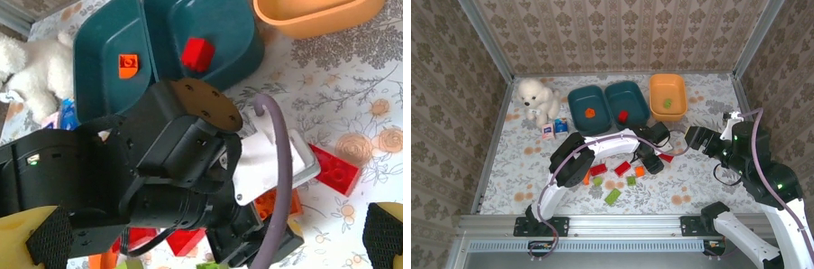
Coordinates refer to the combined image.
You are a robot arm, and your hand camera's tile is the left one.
(1) how far is the hand from the orange tray near column 319, row 26 at the finger tips
No need to be exact.
Solution: 38cm
(2) How far left or right of the fingertips is the red brick near column 197, row 53? No need to be exact.
Solution: left: 2cm
(3) Determine if the end effector, advanced 100cm along its pointing direction, would still be short of the red brick near column 197, row 53. Return a boolean.
Solution: false
